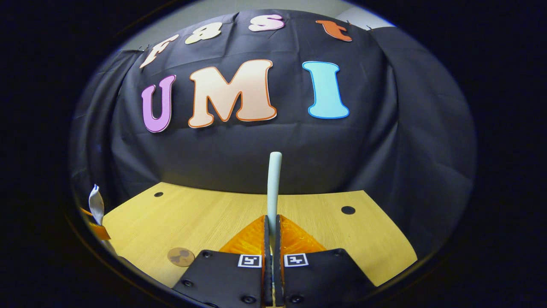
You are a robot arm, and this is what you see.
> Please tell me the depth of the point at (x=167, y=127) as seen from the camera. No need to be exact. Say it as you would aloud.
Eighteen inches.
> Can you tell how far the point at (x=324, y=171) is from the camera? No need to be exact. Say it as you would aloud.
Twenty-one inches.
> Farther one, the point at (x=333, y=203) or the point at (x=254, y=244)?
The point at (x=333, y=203).
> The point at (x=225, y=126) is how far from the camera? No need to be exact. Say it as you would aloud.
Nineteen inches.
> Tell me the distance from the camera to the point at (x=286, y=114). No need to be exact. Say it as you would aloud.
Nineteen inches.
